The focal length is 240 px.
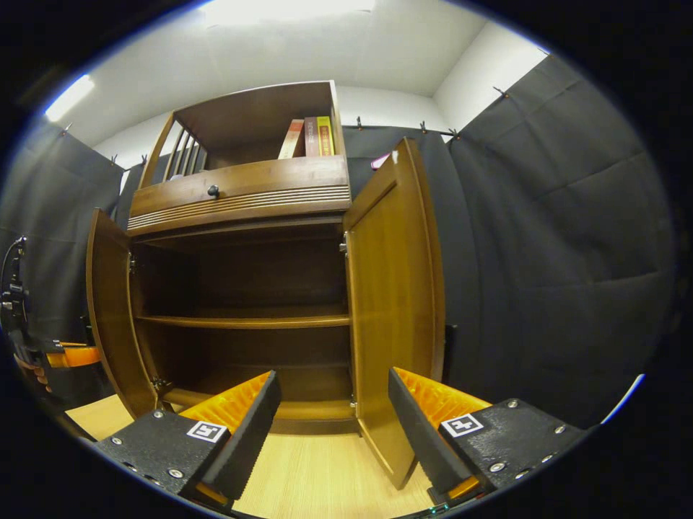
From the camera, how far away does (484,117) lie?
761 mm

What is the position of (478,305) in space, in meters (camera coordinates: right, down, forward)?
(0.609, 0.234, 0.910)

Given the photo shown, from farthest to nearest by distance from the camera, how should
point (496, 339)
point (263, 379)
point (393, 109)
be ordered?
1. point (393, 109)
2. point (496, 339)
3. point (263, 379)

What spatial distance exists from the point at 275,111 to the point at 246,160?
0.269 m

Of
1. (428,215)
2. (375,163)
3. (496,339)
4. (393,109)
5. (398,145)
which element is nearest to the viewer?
(428,215)

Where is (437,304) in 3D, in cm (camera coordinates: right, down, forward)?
(6.6, 3.6, 15.4)

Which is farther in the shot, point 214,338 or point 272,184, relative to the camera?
point 214,338

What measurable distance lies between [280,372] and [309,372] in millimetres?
105

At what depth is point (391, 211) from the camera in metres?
0.220

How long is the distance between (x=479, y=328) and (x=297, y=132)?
1154mm

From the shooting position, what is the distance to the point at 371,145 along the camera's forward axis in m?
1.028

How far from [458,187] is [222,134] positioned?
1107 millimetres

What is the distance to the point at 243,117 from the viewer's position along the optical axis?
0.650m

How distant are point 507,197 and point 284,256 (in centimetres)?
92.9

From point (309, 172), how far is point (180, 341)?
70.3 centimetres

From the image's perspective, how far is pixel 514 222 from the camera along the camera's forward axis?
0.736 m

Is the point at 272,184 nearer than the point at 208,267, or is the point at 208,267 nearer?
the point at 272,184

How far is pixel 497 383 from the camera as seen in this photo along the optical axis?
0.705m

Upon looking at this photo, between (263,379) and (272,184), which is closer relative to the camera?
(263,379)

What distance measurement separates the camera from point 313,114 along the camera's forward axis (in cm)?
71.5

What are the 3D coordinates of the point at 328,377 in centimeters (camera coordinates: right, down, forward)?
(-5.1, 44.8, 67.7)

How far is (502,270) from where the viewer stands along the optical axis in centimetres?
80.4

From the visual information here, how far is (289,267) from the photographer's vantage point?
0.757 metres
